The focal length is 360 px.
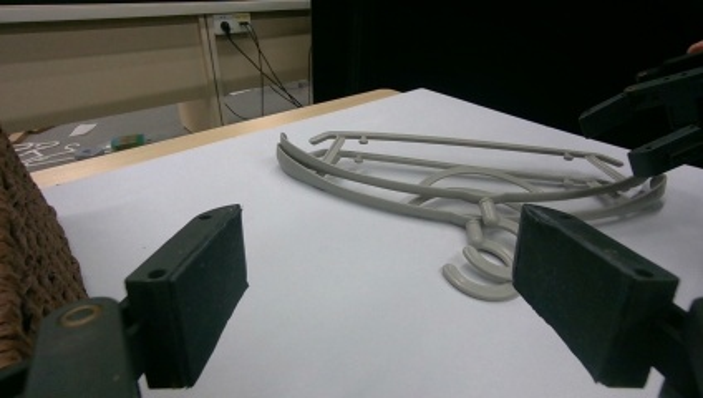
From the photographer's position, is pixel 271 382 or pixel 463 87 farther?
pixel 463 87

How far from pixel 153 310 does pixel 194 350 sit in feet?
0.041

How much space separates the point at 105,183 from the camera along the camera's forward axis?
37.4cm

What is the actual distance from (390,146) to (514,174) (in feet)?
0.510

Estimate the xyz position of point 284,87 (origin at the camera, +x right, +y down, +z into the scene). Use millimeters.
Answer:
(-334, -554, 1777)

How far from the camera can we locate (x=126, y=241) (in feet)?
0.982

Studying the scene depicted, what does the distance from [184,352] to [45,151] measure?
7.351 feet

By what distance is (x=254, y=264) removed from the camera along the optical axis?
28.3 cm

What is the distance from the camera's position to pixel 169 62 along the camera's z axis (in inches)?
56.71

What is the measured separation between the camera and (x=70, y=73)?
4.147ft

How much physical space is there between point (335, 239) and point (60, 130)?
7.656 feet

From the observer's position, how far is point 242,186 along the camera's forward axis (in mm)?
378

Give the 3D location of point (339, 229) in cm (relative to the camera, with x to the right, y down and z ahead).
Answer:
(-1.2, 2.7, 32.3)

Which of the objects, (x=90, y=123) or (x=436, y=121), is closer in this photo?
(x=436, y=121)

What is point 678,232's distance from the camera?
33.3cm

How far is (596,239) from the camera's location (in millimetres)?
78

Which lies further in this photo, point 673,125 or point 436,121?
point 436,121
